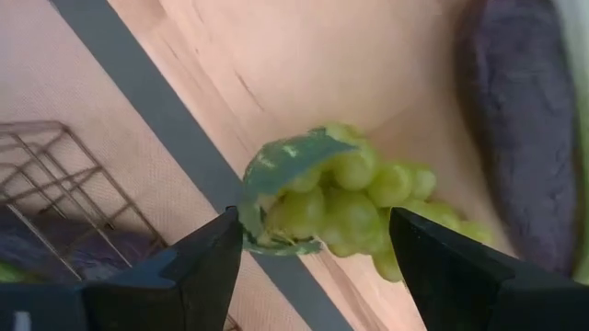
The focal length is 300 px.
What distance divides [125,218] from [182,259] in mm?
153

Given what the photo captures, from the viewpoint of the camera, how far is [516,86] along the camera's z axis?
0.382 ft

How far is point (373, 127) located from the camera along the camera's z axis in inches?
6.11

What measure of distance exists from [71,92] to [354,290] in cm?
20.7

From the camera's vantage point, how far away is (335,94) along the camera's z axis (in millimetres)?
152

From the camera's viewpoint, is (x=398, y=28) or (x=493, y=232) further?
(x=493, y=232)

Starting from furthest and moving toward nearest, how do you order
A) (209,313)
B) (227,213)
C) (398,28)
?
(398,28) > (227,213) > (209,313)

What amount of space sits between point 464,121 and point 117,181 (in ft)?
0.659

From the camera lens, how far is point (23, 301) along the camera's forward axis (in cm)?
3.5

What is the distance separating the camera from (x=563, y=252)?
0.477 ft

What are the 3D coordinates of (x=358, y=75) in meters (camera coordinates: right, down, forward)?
(0.032, -0.046, 0.148)

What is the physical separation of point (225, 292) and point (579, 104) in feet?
0.496

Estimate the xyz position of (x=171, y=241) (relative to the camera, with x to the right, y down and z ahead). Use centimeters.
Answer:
(-8.0, 4.8, 19.5)

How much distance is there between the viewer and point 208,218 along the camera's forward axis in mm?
186

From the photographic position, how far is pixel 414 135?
154mm

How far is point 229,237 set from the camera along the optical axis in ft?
0.286

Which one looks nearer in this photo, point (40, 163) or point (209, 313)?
point (209, 313)

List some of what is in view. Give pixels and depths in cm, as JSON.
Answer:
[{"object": "leaf", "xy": [286, 175], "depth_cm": 9.5}, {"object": "dark eggplant", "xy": [515, 119], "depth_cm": 12.1}]
